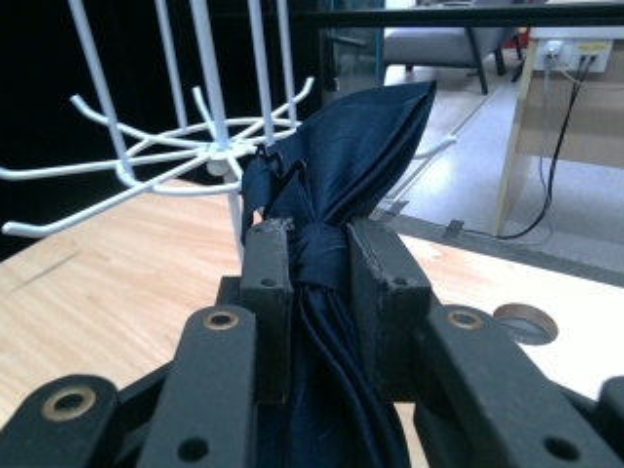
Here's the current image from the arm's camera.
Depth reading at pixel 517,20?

Roughly 92.7 centimeters.

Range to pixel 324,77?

Roughly 143.7 centimeters.

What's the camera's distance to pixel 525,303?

Roughly 38.8 centimeters.

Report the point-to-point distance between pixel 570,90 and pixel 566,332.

Roughly 111.0 centimeters.

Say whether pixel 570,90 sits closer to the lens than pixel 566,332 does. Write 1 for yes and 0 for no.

0

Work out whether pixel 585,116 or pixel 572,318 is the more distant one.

Pixel 585,116.

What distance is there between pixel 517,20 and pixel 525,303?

Roughly 78.5 centimeters.

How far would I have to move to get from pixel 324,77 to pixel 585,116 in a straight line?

Roughly 78.0 centimeters.

